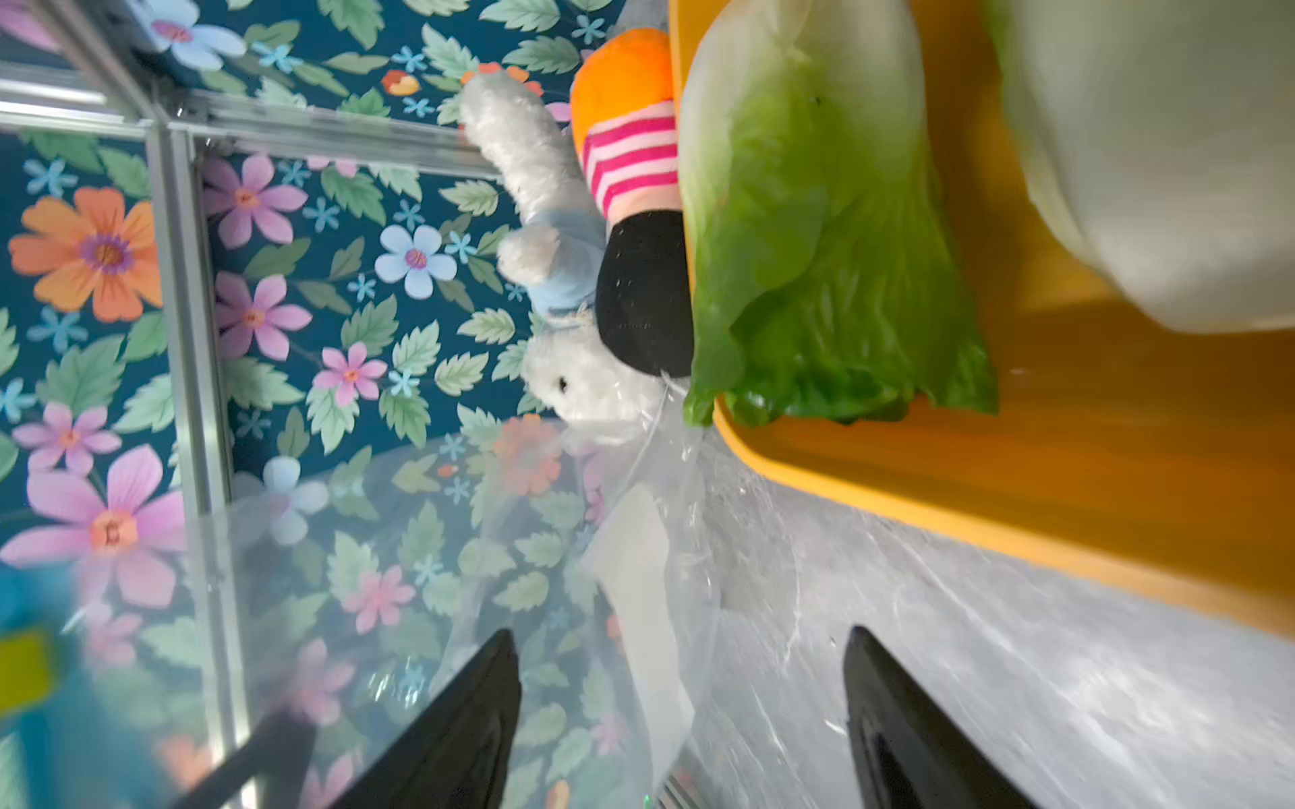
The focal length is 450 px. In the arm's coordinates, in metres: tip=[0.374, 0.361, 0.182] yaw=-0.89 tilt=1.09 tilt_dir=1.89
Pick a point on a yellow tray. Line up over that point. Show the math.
Yellow tray: pixel (1126, 478)
Going straight down, the gripper lands at: (1043, 507)
Offset right in the image ≈ 0.032 m
Offset up in the image ≈ 0.027 m
Image right, in the arm's axes = (cos(yaw), sin(yaw)) = (cos(-0.89), sin(-0.89)) = (0.629, -0.777)
Image up, in the arm's axes = (-sin(yaw), cos(yaw)) = (0.777, 0.629)
Move = offset right · image right + offset up · image up = 0.032 · (0.629, -0.777) + 0.027 · (0.777, 0.629) = (0.041, -0.008) m
New position = tip + move = (0.374, 0.361) + (0.041, -0.008) = (0.415, 0.353) m
Length of the move = √(0.041² + (-0.008)²) = 0.042 m
Already lined up (within 0.02 m)? 0.042 ≥ 0.02, so no
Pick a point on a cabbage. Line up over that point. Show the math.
Cabbage: pixel (833, 318)
Going straight down, the gripper lands at: (1043, 507)
Offset right in the image ≈ -0.019 m
Offset up in the image ≈ 0.066 m
Image right, in the arm's axes = (cos(yaw), sin(yaw)) = (cos(-0.89), sin(-0.89)) = (0.629, -0.777)
Image up, in the arm's axes = (-sin(yaw), cos(yaw)) = (0.777, 0.629)
Move = offset right · image right + offset up · image up = -0.019 · (0.629, -0.777) + 0.066 · (0.777, 0.629) = (0.039, 0.056) m
New position = tip + move = (0.374, 0.361) + (0.039, 0.056) = (0.413, 0.417) m
Length of the move = √(0.039² + 0.056²) = 0.068 m
Already lined up (within 0.02 m)? 0.068 ≥ 0.02, so no
